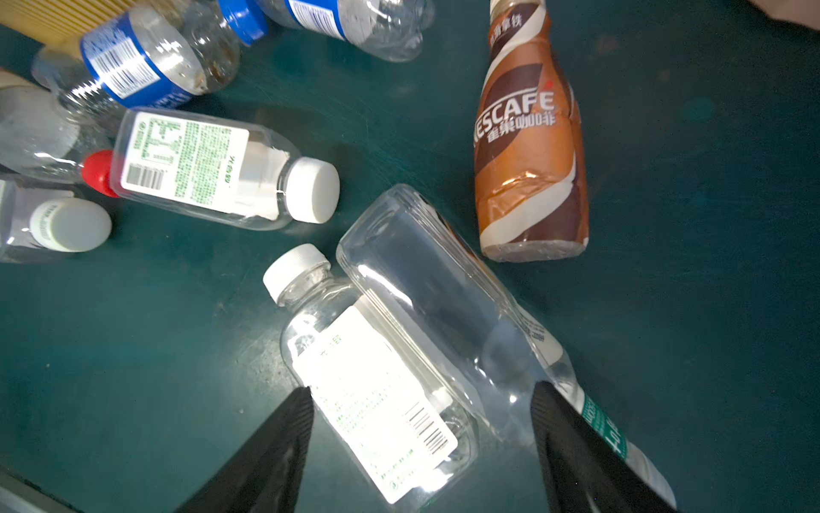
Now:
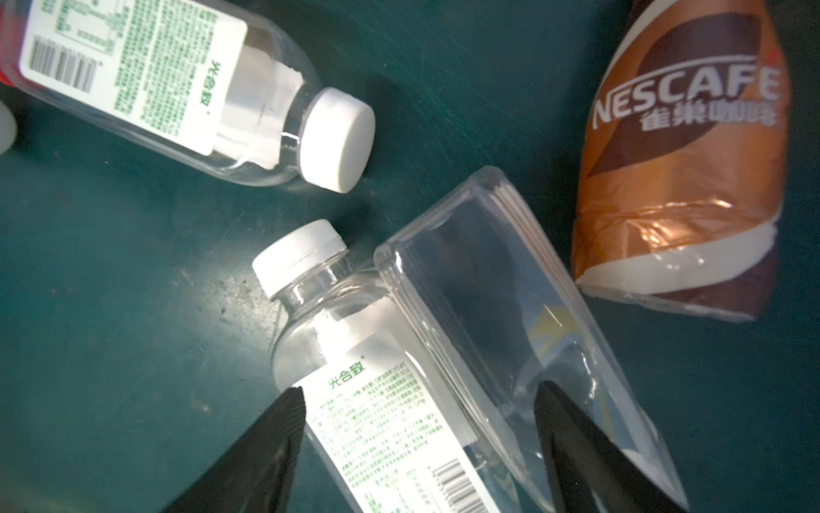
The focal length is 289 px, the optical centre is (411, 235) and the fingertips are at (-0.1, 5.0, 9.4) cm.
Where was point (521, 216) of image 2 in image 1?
[420, 211]
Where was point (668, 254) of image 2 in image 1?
[510, 214]
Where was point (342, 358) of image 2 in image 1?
[328, 335]
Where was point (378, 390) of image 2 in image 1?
[355, 355]
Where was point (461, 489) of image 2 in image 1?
[424, 422]
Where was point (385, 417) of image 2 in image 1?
[363, 375]
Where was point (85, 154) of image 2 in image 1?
[154, 234]
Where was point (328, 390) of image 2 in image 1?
[320, 359]
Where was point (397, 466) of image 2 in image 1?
[375, 412]
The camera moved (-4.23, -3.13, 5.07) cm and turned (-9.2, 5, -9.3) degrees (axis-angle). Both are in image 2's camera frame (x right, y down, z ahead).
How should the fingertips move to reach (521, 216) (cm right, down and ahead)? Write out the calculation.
Same point in image 1: (420, 211)
Lens distortion: small
Without the rotation = (420, 211) rotated by (9.2, -5, 9.3) degrees = (402, 163)
Parallax in x = 402 - 521 = -119 px
Pixels from centre = 402 - 411 = -9 px
Depth = (focal length * move right - pixels from centre * move ahead) / parallax = (289 * (-4.23) - (-9) * 5.07) / (-119) = (-1222.47 - (-45.63)) / (-119) = -1176.84 / (-119) = 9.9 cm
Right of the camera = (x - centre x) * depth / focal length = (521 - 411) * 9.9 / 289 = 3.8 cm
Down from the camera = (y - centre y) * depth / focal length = (216 - 235) * 9.9 / 289 = -0.7 cm
From the fingertips = (right, down, depth) - fingertips = (3.8, -0.7, 9.9) - (-0.1, 5.0, 9.4) = (3.9, -5.7, 0.5) cm
Would the fingertips close on that exact spot? no
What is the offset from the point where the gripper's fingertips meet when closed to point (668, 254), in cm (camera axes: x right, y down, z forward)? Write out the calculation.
Same point in image 1: (510, 214)
Lens distortion: small
Without the rotation = (510, 214) rotated by (9.2, -5, 9.3) degrees = (490, 182)
Parallax in x = 490 - 668 = -178 px
Pixels from centre = 490 - 411 = 79 px
Depth = (focal length * move right - pixels from centre * move ahead) / parallax = (289 * (-4.23) - 79 * 5.07) / (-178) = (-1222.47 - 400.53) / (-178) = -1623 / (-178) = 9.1 cm
Right of the camera = (x - centre x) * depth / focal length = (668 - 411) * 9.1 / 289 = 8.1 cm
Down from the camera = (y - centre y) * depth / focal length = (254 - 235) * 9.1 / 289 = 0.6 cm
From the fingertips = (right, down, depth) - fingertips = (8.1, 0.6, 9.1) - (-0.1, 5.0, 9.4) = (8.2, -4.4, -0.3) cm
Would the fingertips close on that exact spot? no
